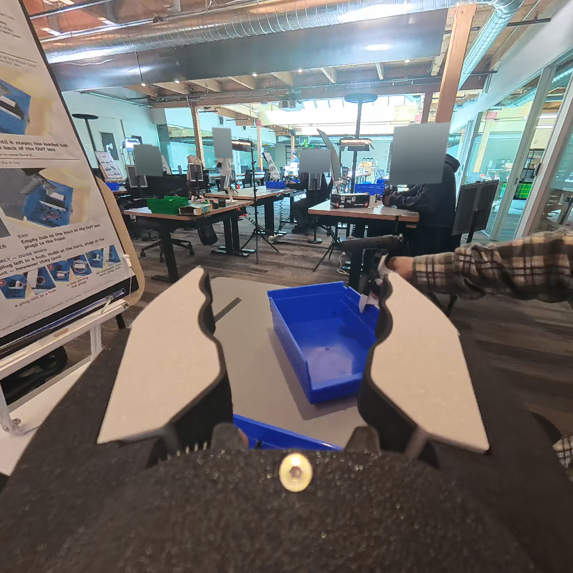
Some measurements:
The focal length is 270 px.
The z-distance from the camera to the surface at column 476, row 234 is 15.7 ft.
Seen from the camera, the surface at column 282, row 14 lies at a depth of 10.3 ft.
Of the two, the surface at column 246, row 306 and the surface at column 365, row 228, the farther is the surface at column 365, row 228.
